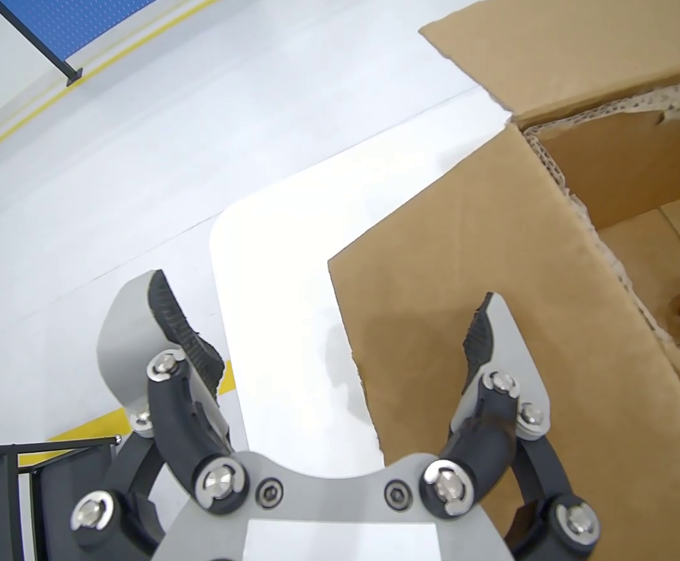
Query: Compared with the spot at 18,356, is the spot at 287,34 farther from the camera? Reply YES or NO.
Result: YES
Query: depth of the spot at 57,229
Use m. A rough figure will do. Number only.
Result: 1.4
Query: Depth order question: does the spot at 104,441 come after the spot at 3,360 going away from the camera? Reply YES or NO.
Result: NO
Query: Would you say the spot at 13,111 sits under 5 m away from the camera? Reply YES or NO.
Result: YES
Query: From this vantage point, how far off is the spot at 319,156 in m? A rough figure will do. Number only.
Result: 1.2
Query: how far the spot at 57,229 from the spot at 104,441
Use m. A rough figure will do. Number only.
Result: 1.1
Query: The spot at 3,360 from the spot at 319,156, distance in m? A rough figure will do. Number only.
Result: 1.6
